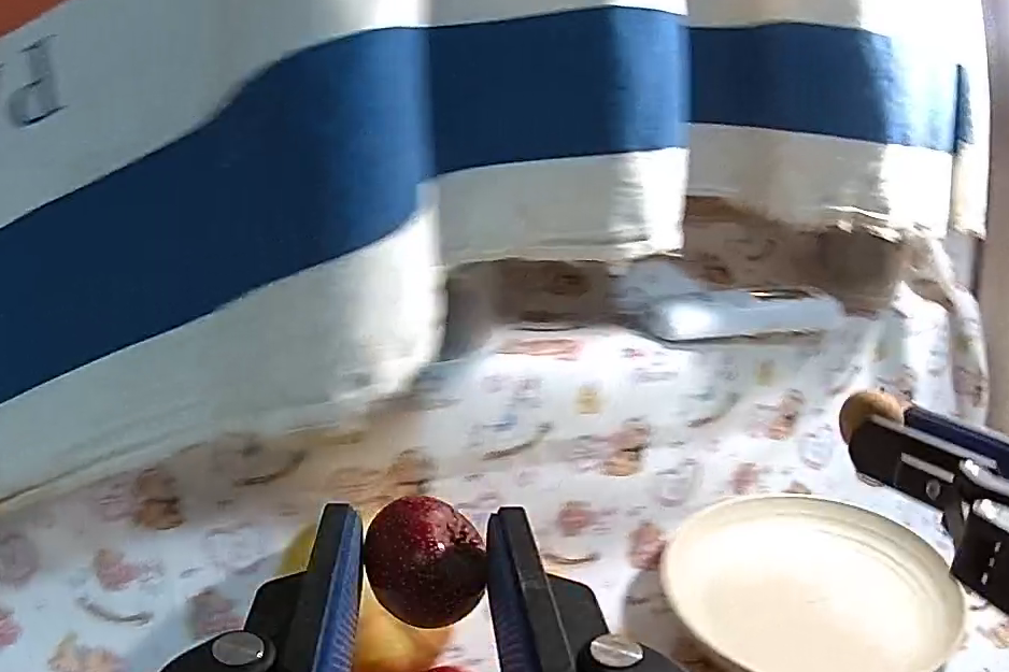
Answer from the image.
Considering the gripper fingers open to 2 inches, is the wrinkled red fruit seen at column 422, row 549 narrow enough to fit between them?
yes
Horizontally in the photo, is the path from the wrinkled red fruit seen at column 422, row 549 to the cream plate seen at column 793, row 588 to the right or to the left?
right
With respect to the camera, is the wrinkled red fruit seen at column 422, row 549 moved farther or closer when it's brought to the cream plate seen at column 793, row 588?
farther
